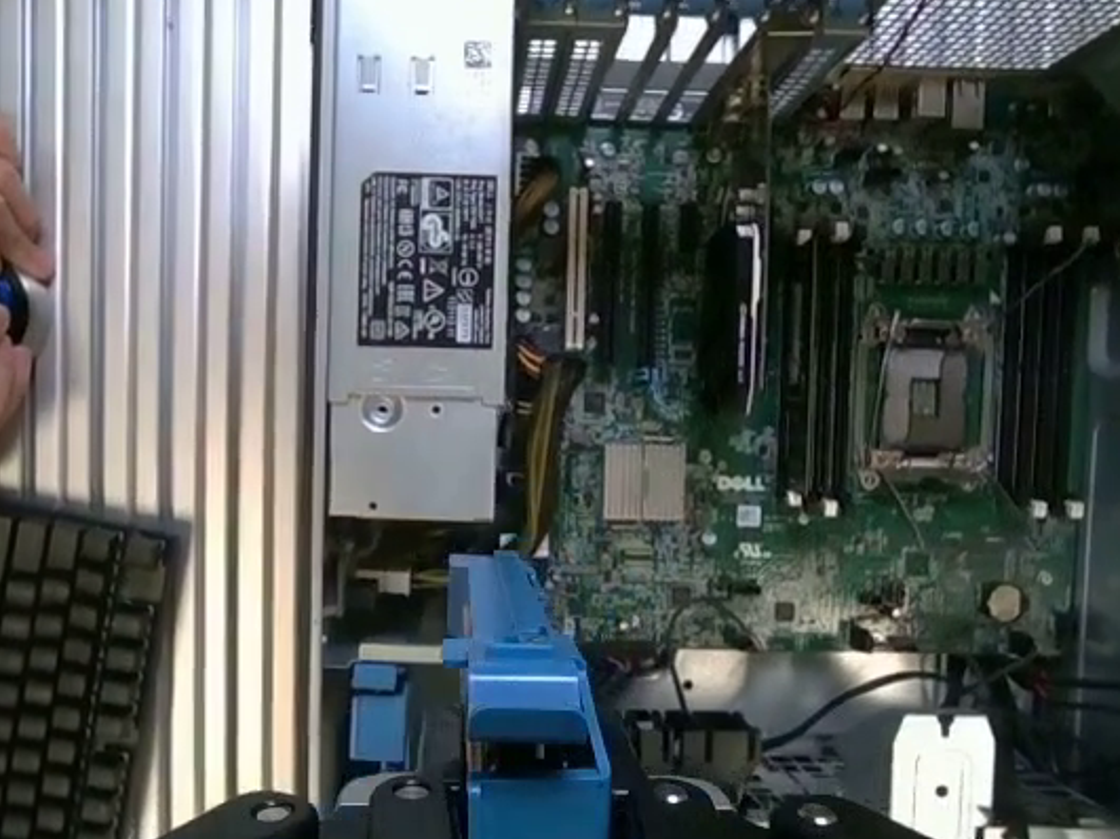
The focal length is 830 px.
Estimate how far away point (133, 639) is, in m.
0.457
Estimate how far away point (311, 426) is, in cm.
31.4
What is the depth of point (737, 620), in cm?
45.2
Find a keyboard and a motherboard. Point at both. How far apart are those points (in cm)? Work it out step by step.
Keyboard: at (53, 601), depth ≈ 45.4 cm
Motherboard: at (819, 319), depth ≈ 44.8 cm
Gap across the image ≈ 44.6 cm
Depth gap = 45.4 - 44.8 = 0.6 cm
Total distance = sqrt(gap across the image^2 + depth gap^2) = sqrt(44.6^2 + 0.6^2) = 44.6 cm
